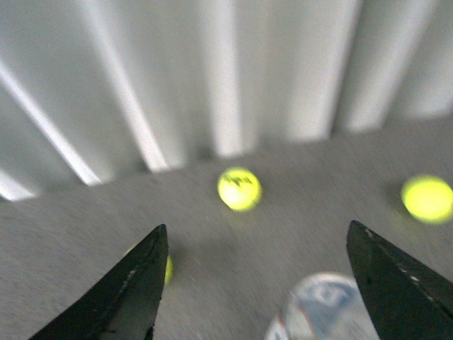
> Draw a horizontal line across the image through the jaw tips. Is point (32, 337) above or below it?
below
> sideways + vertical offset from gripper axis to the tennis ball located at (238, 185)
right by 0.012 m and down by 0.186 m
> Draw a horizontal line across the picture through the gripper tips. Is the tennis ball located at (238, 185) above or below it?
above
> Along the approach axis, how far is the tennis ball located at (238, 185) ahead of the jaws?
0.326 m
